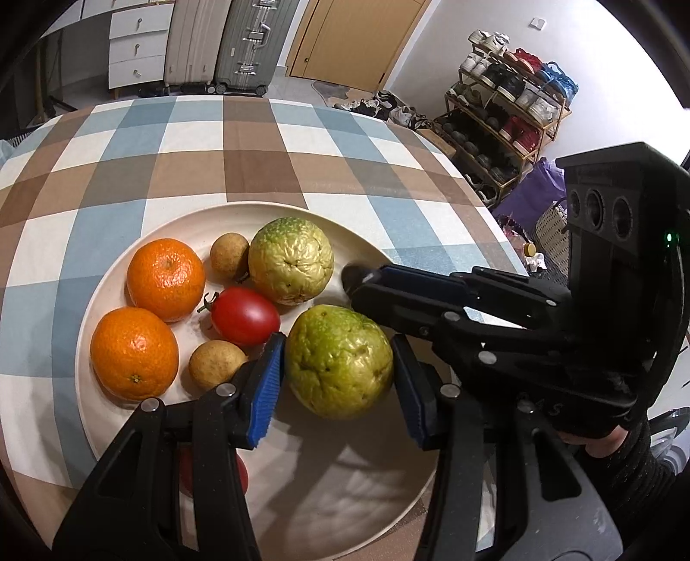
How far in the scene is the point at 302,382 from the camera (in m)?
0.09

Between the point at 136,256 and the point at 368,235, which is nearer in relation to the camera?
the point at 136,256

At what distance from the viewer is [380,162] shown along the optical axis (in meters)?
0.30

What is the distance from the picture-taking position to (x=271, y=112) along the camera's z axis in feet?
0.93

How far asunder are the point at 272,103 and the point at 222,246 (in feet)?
0.90

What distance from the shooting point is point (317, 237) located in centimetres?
12.9

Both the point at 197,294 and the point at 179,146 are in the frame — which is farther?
the point at 179,146

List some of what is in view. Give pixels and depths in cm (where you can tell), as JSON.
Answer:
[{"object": "cream plate", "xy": [98, 414]}, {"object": "shoe rack", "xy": [512, 108], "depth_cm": 106.5}, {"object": "wrinkled green guava", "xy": [291, 260], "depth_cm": 11.6}, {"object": "red tomato", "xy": [245, 316], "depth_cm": 11.1}]

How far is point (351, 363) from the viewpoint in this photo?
9.0 centimetres

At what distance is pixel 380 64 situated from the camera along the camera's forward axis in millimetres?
1853

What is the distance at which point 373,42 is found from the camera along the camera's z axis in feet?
5.36

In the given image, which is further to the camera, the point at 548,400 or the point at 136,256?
the point at 136,256

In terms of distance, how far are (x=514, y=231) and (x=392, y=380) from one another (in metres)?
0.90

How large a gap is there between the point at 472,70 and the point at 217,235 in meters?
1.71

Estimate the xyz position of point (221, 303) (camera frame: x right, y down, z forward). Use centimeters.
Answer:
(-5.3, 1.5, 11.2)

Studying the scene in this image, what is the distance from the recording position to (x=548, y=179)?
3.059 feet

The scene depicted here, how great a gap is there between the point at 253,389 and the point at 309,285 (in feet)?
0.19

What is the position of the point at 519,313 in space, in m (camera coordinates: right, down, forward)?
(0.102, 0.025, 0.122)
